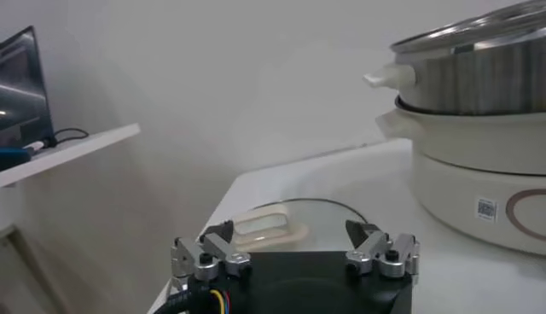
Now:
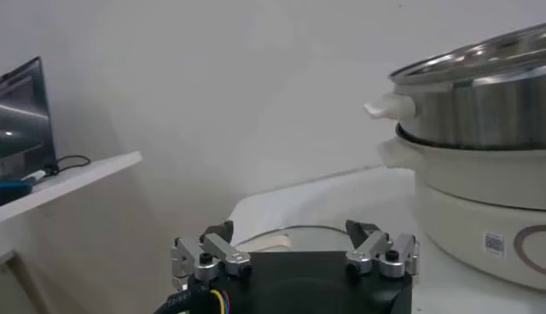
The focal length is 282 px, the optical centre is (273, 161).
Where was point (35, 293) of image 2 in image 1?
[37, 267]
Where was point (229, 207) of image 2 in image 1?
[226, 182]
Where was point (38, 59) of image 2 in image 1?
[32, 30]
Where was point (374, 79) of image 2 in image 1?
[375, 55]
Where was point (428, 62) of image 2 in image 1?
[430, 35]
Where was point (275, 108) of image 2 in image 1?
[274, 84]
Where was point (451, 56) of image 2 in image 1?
[453, 29]
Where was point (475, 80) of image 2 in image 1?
[476, 44]
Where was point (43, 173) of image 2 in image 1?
[41, 144]
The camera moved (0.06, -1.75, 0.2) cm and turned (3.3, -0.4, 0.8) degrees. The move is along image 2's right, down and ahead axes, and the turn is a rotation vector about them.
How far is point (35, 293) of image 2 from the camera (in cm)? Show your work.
Match in image 1: (37, 267)
Lens distortion: small
Without the rotation = (37, 267) rotated by (-3.3, 0.4, -0.8) degrees = (36, 289)
Shift in y = 289 - 293 = -4 px, too small to triangulate
Depth ~ 101.6 cm
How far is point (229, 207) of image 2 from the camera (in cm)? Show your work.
Match in image 1: (226, 182)
Lens distortion: small
Without the rotation = (226, 182) rotated by (-3.3, 0.4, -0.8) degrees = (228, 199)
Shift in y = 199 - 207 = -8 px, too small to triangulate
Depth ~ 77.4 cm
